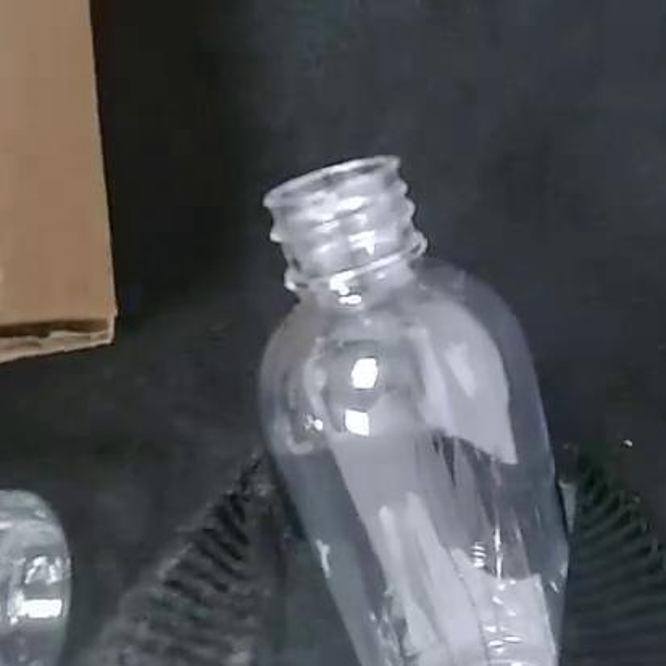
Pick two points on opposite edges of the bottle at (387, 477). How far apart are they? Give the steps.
Actual size ≈ 4.9 cm
Opposite edges: (292, 497), (548, 445)
Apparent size = sqrt((548 - 292)^2 + (497 - 445)^2) = 261 px
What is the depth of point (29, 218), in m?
0.109
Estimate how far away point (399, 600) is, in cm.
12.5
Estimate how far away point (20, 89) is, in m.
0.107
